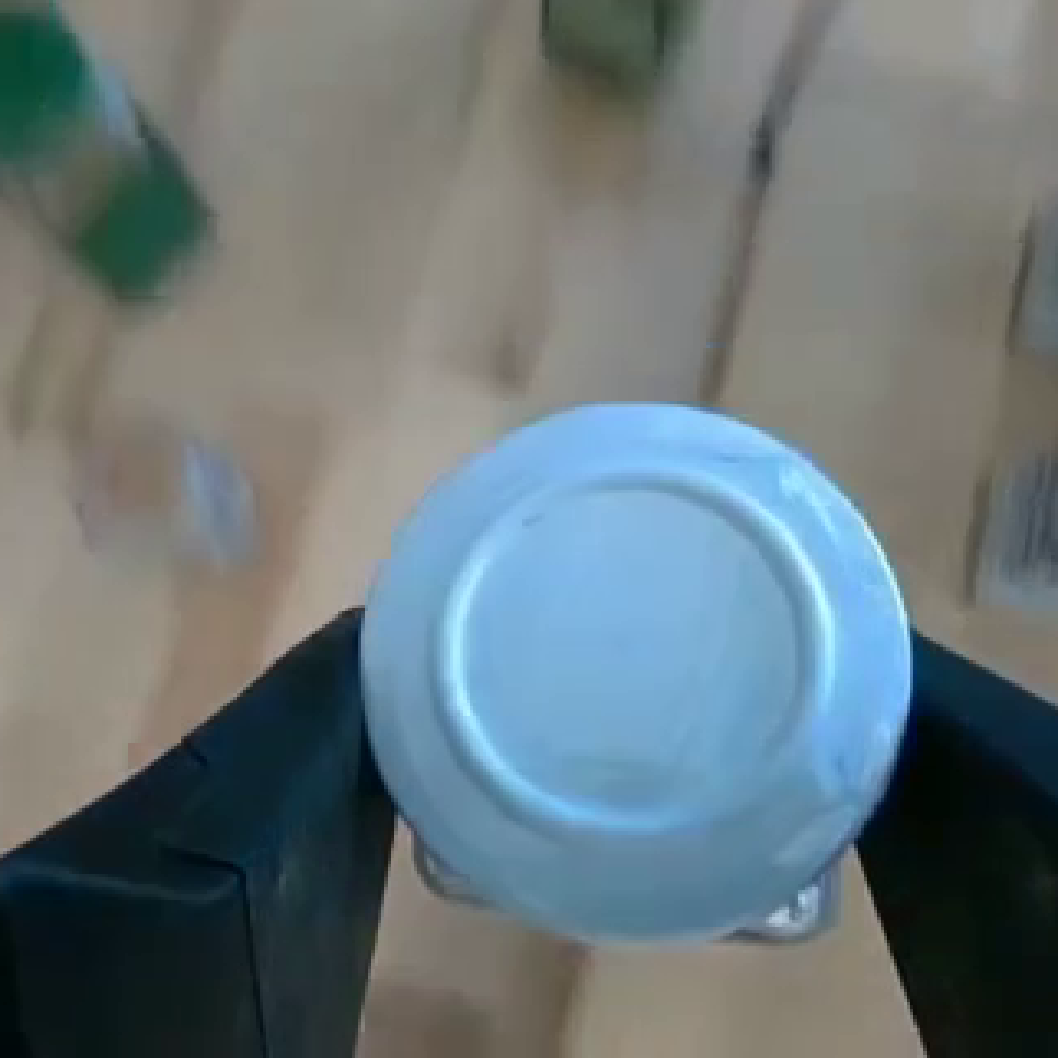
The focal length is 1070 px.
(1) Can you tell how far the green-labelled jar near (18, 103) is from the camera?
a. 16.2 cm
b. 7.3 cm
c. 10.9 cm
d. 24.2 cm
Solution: d. 24.2 cm
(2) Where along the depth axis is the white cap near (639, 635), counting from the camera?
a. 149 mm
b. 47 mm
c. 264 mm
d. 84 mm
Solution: d. 84 mm
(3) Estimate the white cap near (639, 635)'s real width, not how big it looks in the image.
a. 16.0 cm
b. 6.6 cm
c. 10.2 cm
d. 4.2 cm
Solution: d. 4.2 cm
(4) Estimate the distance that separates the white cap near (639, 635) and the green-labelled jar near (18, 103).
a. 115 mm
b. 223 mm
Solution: b. 223 mm
